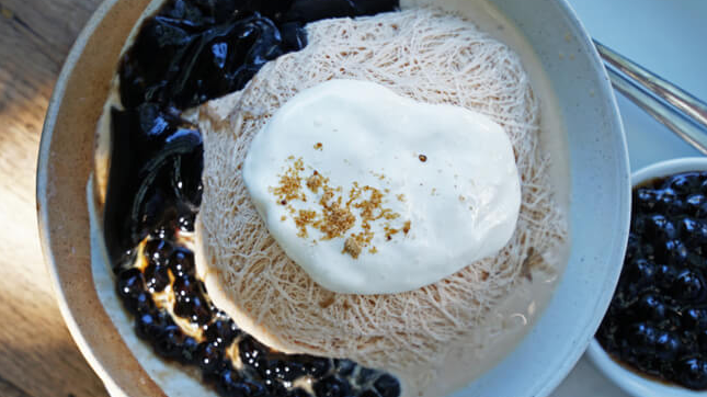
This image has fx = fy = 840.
How wide should I open the fingers to get around the white cream topping?
0.087 m

